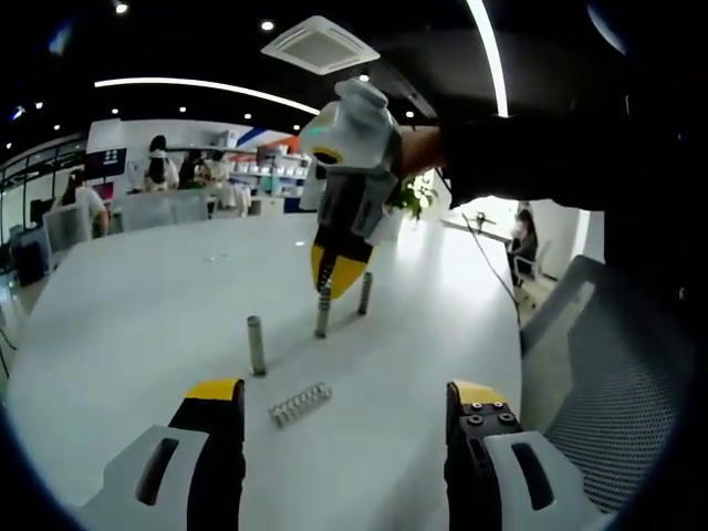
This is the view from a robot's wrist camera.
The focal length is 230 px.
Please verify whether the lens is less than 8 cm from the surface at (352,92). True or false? False.
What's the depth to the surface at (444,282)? 50.0 cm.
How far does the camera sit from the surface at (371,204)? 21.2 cm.
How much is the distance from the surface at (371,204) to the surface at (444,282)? 35.4 cm.
